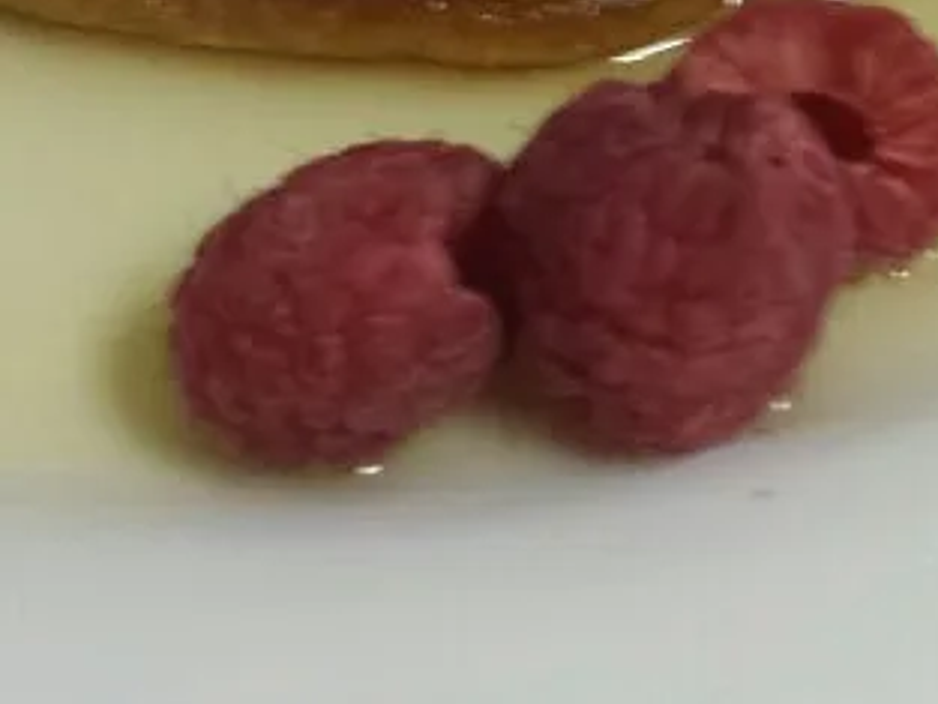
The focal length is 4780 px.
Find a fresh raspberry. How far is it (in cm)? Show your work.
Pixel: (666, 265)
Opposite edges: (582, 444), (741, 97)
Span in the image = √((741 − 582)² + (444 − 97)²) = 382 px
Actual span ≈ 2.2 cm
Depth = focal length × actual span / span in the image = 4780 × 2.2 / 382 = 27.5 cm
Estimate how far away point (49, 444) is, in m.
0.278
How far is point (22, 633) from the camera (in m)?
0.258
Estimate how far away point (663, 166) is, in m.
0.275
